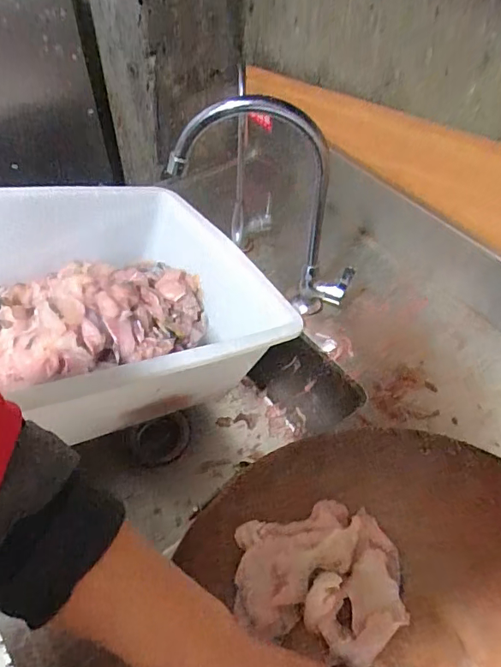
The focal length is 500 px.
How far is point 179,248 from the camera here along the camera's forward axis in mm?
855

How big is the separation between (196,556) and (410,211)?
0.580 meters

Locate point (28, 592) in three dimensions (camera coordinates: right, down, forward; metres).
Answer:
(-0.138, 0.160, 0.305)

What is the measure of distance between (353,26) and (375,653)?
2.412 feet

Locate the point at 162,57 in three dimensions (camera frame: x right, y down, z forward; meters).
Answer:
(-0.141, -0.440, 0.798)

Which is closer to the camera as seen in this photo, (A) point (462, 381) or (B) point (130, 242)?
(A) point (462, 381)

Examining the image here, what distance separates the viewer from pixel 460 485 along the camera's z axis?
46.3 cm

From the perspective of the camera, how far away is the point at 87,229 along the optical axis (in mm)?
792

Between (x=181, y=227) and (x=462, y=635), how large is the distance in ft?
2.251

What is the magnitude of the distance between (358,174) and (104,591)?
2.248 feet

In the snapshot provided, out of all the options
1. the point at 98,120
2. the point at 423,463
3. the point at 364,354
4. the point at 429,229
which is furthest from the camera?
the point at 98,120

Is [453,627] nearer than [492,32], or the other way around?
[453,627]

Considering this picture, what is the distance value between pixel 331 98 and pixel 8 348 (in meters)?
0.623

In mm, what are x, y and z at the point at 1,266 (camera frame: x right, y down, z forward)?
(-390, -105, 775)

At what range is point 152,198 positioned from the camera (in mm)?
840

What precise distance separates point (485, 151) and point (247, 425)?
0.595m

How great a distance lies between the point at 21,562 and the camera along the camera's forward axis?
0.985 ft

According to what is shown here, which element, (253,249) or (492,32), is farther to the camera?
(253,249)

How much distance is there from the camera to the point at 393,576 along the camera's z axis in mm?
401

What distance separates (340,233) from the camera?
2.842ft

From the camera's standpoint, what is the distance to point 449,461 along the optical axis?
0.476 metres

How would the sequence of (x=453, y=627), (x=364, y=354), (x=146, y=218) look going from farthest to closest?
1. (x=146, y=218)
2. (x=364, y=354)
3. (x=453, y=627)

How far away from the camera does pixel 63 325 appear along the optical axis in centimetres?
59.9
